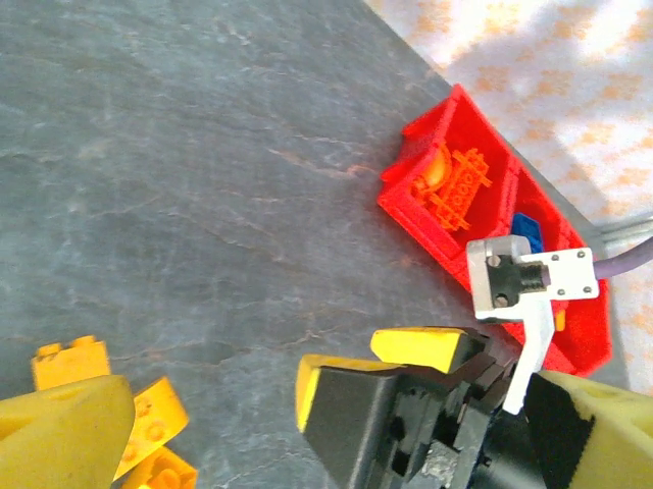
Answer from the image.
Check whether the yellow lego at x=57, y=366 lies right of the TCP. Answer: no
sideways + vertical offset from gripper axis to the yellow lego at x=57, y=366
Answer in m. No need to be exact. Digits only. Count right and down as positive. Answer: (-0.13, 0.07)
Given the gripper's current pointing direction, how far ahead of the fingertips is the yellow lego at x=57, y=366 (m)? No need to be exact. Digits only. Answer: 0.08
